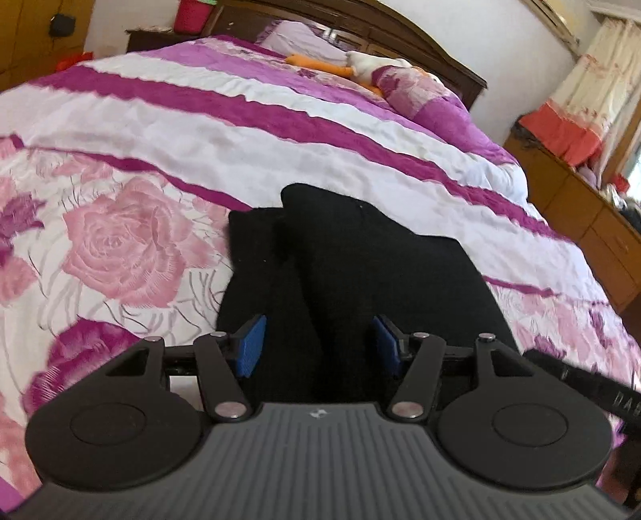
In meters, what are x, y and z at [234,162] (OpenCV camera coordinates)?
(-0.094, -0.098, 0.312)

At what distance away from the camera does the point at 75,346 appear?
11.1 centimetres

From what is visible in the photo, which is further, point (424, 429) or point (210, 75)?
point (210, 75)

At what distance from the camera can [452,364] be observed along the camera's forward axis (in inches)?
3.68

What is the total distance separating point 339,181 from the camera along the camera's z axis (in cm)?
36.6

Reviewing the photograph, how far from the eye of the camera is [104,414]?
0.157 feet

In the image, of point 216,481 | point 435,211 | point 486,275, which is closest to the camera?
point 216,481

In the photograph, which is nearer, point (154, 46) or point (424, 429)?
point (424, 429)

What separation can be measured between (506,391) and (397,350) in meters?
0.051

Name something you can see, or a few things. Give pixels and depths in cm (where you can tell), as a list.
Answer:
- small black garment [353, 272]: 18.3 cm
- red bucket [192, 14]: 127.5 cm
- floral bedspread [119, 248]: 17.3 cm
- wooden dresser [580, 192]
- orange toy [360, 67]: 128.3 cm

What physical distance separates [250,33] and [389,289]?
193.9 cm

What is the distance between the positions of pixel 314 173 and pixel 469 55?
2210 millimetres

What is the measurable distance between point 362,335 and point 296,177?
23.0 centimetres

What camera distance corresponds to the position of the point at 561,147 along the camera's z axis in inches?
62.68

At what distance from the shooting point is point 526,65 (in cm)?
165.0

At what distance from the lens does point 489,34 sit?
1541 mm

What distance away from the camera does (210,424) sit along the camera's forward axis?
0.056 metres

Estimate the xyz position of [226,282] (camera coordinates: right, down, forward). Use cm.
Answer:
(-6.3, 2.1, 19.5)
